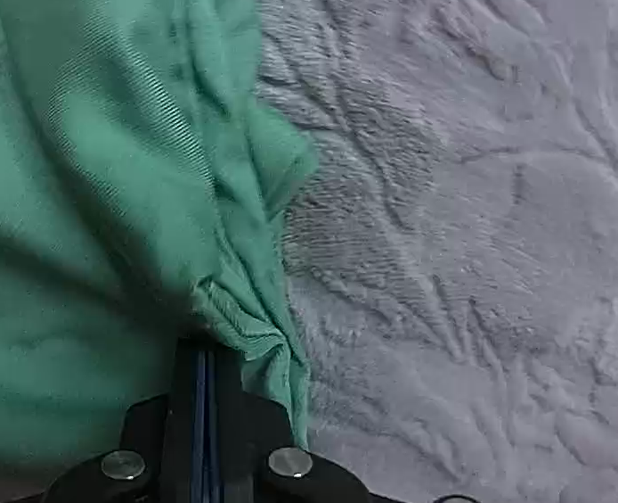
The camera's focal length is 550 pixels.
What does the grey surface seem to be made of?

It seems to be made of a soft, plush fleece-like fabric.

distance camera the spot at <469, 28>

11.8 centimetres.

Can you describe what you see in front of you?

I see a crumpled green cloth on the left and a wrinkled, fuzzy grey blanket on the right. The black jaws of my gripper reach in from the bottom, right at a bunched-up part of the green cloth.

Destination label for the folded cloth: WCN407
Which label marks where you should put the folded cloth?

The folded cloth should go to the place labelled WCN407.

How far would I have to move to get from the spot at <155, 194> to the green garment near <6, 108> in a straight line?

5.3 centimetres.

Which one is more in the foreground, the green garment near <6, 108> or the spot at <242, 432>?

The spot at <242, 432>.

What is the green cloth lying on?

The green cloth appears to be lying on the fuzzy grey blanket.

